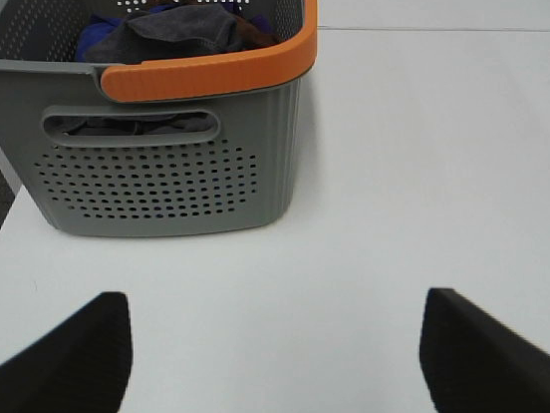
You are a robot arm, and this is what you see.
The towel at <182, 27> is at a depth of 20.4 inches.
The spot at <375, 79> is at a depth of 24.5 inches.
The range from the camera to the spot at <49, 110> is 12.9 inches.
